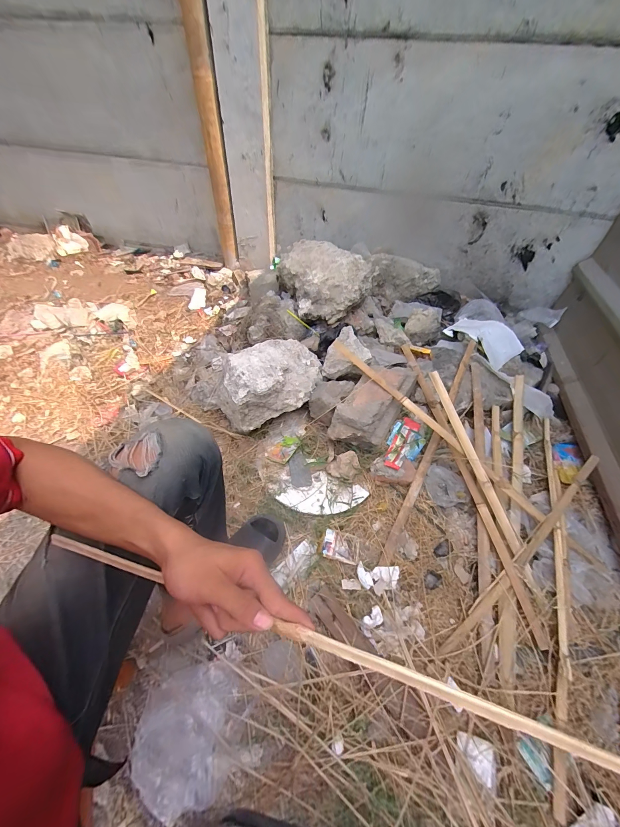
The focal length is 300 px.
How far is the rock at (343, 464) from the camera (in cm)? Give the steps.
Opposite edges: (326, 467), (360, 467)
Real size ≈ 10.2 cm
Size in the image = 360 - 326 = 34 px
Depth = focal length · real size / size in the image = 300 · 10.2 / 34 = 90.0 cm
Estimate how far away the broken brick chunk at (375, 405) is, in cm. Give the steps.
Opposite edges: (398, 367), (354, 445)
Real size ≈ 28.2 cm
Size in the image = √((398 - 354)² + (445 - 367)²) = 90 px
Depth = focal length · real size / size in the image = 300 · 28.2 / 90 = 94.0 cm
